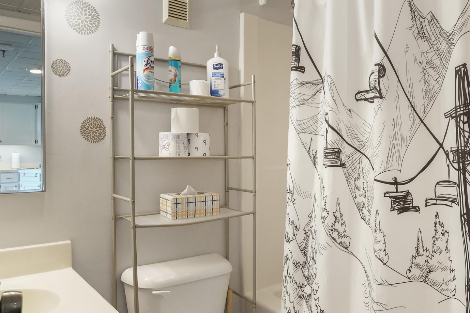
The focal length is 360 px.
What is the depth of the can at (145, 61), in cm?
147.5
